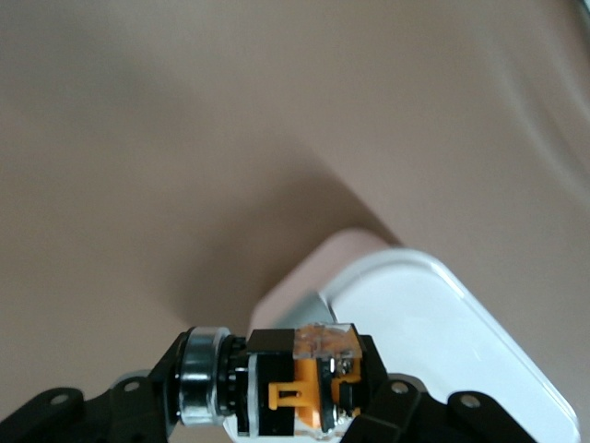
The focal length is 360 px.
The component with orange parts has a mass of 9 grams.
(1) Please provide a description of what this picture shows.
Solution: A black gripper holds a small black, orange and metallic component near a white object with rounded corners, above a beige surface.
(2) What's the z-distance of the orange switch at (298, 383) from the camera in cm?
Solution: about 11.8 centimetres
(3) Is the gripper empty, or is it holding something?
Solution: Holding something
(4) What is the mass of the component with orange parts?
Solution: 9 grams
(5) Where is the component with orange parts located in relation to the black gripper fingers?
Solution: It is between the two black gripper fingers.
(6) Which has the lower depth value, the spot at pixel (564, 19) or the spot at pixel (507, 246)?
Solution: the spot at pixel (564, 19)
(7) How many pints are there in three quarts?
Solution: There are six pints in three quarts.
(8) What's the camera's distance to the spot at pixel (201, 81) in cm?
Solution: about 35.6 centimetres
